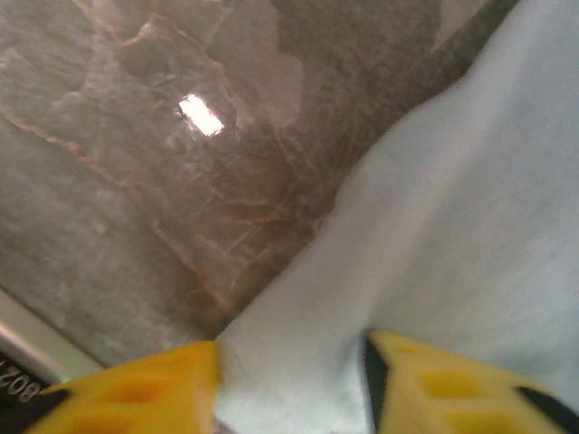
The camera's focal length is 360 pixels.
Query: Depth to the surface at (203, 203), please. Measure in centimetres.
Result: 8 centimetres.
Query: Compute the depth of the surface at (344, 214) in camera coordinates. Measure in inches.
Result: Roughly 3 inches.
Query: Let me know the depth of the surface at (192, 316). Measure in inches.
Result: Around 4 inches.
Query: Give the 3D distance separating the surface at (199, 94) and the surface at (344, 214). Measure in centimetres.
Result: Approximately 4 centimetres.
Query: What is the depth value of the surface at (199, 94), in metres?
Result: Looks like 0.07 metres.
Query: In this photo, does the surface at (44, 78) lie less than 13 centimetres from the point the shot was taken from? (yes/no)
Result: yes
